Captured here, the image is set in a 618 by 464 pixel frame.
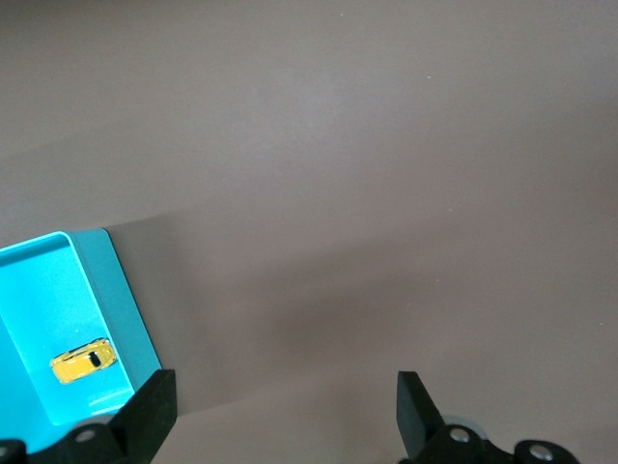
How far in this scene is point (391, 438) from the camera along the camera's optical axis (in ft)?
2.10

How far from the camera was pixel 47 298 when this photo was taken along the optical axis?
0.60m

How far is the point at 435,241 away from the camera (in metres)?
0.58

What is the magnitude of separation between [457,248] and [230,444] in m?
0.51

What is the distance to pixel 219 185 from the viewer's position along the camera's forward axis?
572 mm

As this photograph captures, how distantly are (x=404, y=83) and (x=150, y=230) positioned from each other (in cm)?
44.5

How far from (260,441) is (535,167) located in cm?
63.3

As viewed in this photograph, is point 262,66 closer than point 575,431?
Yes

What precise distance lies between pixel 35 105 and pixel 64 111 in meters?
0.04

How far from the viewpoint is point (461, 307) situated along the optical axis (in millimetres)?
599

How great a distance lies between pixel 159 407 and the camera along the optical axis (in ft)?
0.44

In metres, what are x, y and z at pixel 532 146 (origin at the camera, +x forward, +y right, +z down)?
(0.555, 0.330, -0.134)

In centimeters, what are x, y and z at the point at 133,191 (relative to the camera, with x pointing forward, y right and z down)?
(57.6, -27.6, -6.8)

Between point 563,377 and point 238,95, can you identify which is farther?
point 563,377

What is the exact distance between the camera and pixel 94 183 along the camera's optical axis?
0.57 metres

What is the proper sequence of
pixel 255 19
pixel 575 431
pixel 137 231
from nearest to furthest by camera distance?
pixel 255 19
pixel 137 231
pixel 575 431

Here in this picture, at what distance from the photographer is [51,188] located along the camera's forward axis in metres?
0.58
